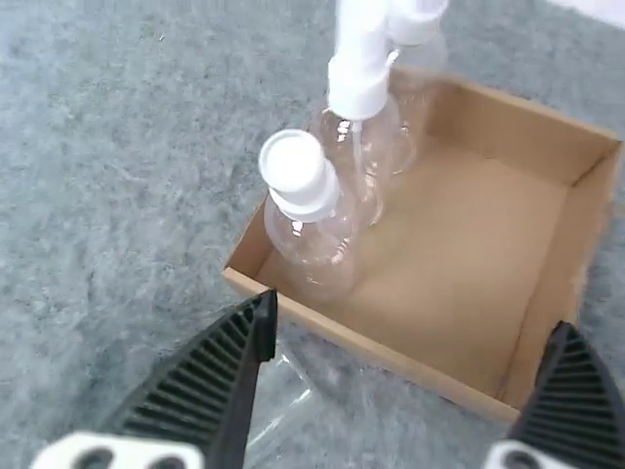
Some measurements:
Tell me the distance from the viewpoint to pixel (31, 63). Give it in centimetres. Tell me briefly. In camera coordinates, pixel (31, 63) has a depth of 37.2 cm.
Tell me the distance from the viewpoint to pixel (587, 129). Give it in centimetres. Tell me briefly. In camera coordinates, pixel (587, 129) has a depth of 25.1 cm.
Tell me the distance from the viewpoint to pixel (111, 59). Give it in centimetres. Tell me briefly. In camera coordinates, pixel (111, 59) has a depth of 37.0 cm.
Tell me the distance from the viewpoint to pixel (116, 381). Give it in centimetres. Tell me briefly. In camera coordinates, pixel (116, 381) has a depth of 26.0 cm.
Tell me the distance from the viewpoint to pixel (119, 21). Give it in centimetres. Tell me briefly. In camera coordinates, pixel (119, 21) has a depth of 38.8 cm.
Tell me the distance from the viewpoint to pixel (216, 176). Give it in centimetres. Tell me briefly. In camera coordinates, pixel (216, 176) has a depth of 31.6 cm.
